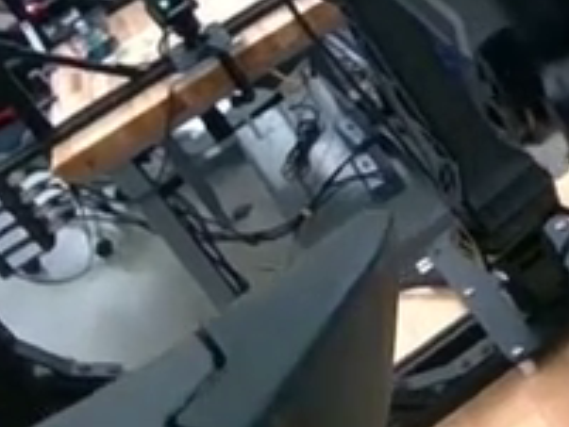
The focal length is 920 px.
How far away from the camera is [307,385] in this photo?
0.239 ft

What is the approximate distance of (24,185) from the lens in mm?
2073

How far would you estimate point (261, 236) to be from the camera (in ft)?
8.058

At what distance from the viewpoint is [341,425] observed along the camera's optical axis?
8.3 centimetres

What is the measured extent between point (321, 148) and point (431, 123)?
2.260m

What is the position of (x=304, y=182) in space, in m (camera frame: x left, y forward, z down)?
(-0.069, 2.836, -0.096)

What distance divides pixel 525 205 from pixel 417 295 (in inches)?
9.00

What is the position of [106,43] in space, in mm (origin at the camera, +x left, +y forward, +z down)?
(422, 2367, -421)

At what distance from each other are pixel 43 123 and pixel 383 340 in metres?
2.107

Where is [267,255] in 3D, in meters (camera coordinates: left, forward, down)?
(0.032, 2.541, 0.107)

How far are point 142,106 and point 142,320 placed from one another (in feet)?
4.037

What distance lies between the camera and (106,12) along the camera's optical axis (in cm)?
257.5

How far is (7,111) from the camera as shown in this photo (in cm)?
221.6

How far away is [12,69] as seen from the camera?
87.66 inches

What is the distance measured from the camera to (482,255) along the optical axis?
2.455 ft

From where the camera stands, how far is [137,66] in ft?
7.003

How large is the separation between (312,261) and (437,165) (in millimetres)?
628
